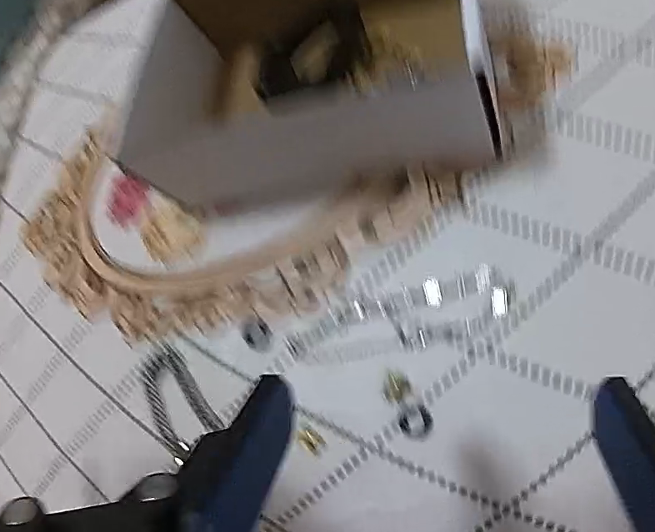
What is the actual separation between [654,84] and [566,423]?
0.165 meters

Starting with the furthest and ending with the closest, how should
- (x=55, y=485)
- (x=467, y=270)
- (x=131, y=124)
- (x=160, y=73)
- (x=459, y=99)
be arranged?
(x=55, y=485) > (x=160, y=73) > (x=131, y=124) > (x=467, y=270) > (x=459, y=99)

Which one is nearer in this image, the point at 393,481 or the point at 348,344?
the point at 393,481

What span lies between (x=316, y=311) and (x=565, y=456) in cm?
12.7

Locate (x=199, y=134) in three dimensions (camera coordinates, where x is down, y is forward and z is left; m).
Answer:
(-0.055, 0.212, 0.056)

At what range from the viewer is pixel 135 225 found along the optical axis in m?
0.310

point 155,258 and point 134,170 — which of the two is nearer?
point 134,170

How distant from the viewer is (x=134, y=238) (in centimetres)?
30.6

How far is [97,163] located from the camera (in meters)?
0.350

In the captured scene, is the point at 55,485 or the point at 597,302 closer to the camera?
the point at 597,302

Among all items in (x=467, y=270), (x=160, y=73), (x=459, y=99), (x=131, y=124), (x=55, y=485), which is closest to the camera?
(x=459, y=99)

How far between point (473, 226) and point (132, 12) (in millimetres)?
376

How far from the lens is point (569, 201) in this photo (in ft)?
0.666

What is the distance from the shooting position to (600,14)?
0.221 metres

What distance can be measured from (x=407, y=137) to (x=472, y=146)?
3.0cm

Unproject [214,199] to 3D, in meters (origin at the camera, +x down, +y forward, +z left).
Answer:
(-0.035, 0.273, 0.062)

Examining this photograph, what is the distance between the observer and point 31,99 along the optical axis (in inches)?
17.44

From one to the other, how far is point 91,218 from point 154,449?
16.4 cm

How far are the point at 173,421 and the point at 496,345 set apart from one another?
0.169 metres

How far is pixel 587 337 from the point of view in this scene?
18.4 cm

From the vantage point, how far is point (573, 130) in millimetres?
211

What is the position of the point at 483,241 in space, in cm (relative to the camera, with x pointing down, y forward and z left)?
(-1.0, 21.5, -6.7)

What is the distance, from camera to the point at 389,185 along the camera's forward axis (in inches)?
9.54
